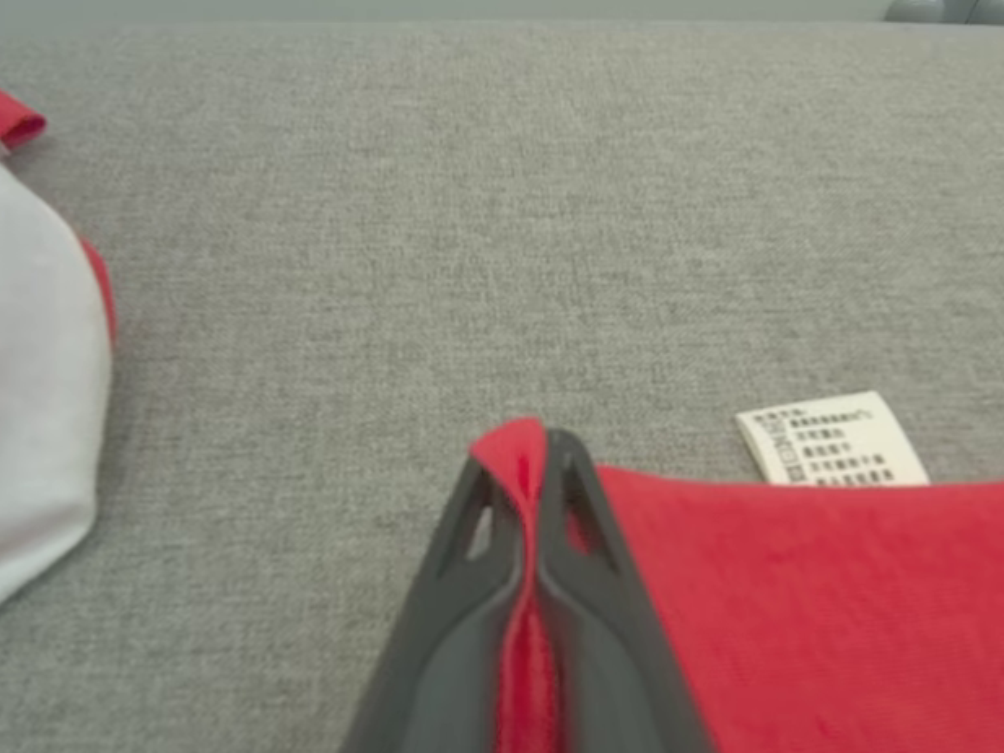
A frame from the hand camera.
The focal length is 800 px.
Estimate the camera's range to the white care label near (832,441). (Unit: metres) Roughly 0.131 metres.
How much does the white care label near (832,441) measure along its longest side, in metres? 0.027 metres.
